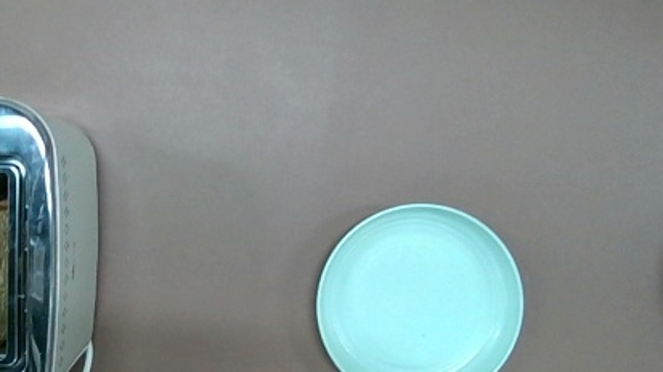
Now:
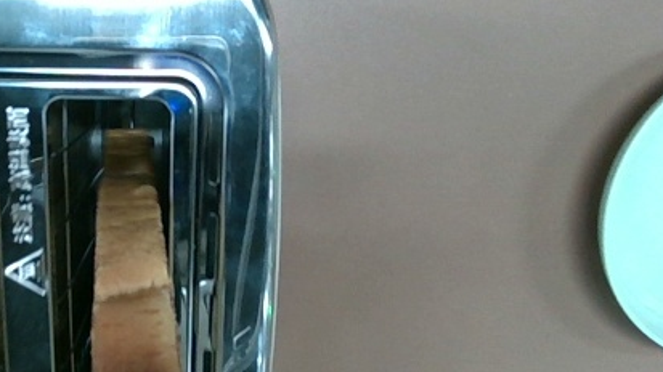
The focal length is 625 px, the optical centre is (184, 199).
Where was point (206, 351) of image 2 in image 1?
[20, 275]
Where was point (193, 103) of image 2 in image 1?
[16, 173]
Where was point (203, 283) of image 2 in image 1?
[23, 246]
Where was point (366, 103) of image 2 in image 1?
[171, 193]
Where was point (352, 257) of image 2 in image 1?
[166, 285]
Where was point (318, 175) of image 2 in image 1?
[145, 234]
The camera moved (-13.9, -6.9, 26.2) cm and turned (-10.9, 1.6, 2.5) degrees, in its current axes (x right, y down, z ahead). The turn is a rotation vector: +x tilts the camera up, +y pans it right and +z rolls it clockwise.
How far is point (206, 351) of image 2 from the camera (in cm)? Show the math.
Same point in image 1: (20, 275)
Lens distortion: small
Without the rotation = (20, 275) rotated by (10.9, -1.6, -2.5) degrees = (3, 163)
Shift in x = 3 − 206 = -203 px
Pixels from centre = 3 − 184 = -181 px
Depth = (focal length × move right − pixels from centre × move ahead) / shift = (625 × (-13.9) − (-181) × 26.2) / (-203) = (-8687.5 − (-4742.2)) / (-203) = -3945.3 / (-203) = 19.4 cm
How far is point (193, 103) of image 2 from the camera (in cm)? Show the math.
Same point in image 1: (16, 173)
Lens distortion: small
Without the rotation = (16, 173) rotated by (10.9, -1.6, -2.5) degrees = (-11, 59)
Shift in x = -11 − 193 = -204 px
Pixels from centre = -11 − 184 = -195 px
Depth = (focal length × move right − pixels from centre × move ahead) / shift = (625 × (-13.9) − (-195) × 26.2) / (-204) = (-8687.5 − (-5109)) / (-204) = -3578.5 / (-204) = 17.5 cm
